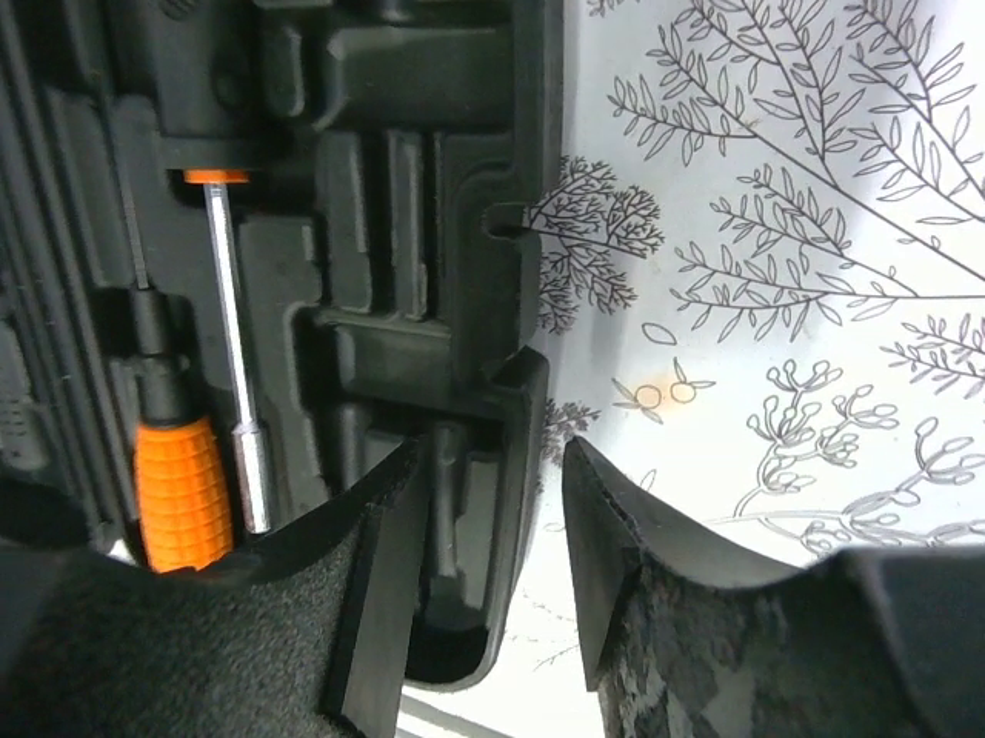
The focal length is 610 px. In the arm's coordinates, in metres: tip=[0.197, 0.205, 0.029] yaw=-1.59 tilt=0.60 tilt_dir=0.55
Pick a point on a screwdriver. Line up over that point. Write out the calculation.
Screwdriver: pixel (182, 495)
Where the gripper would land: (495, 451)
Gap right in the image ≈ -0.102 m
Gap up in the image ≈ -0.032 m
Image right, in the arm's axes = (cos(yaw), sin(yaw)) = (cos(-1.59), sin(-1.59)) = (-0.019, -1.000)
Image up, in the arm's axes = (-sin(yaw), cos(yaw)) = (1.000, -0.019)
Move = gap right * image right + gap up * image up = -0.102 * (-0.019, -1.000) + (-0.032) * (1.000, -0.019) = (-0.030, 0.103) m
New position = tip + move = (0.197, 0.205) + (-0.030, 0.103) = (0.167, 0.308) m
Length of the move = sqrt((-0.030)^2 + 0.103^2) = 0.107 m
Lined up already (within 0.02 m)? 0.107 >= 0.02, so no
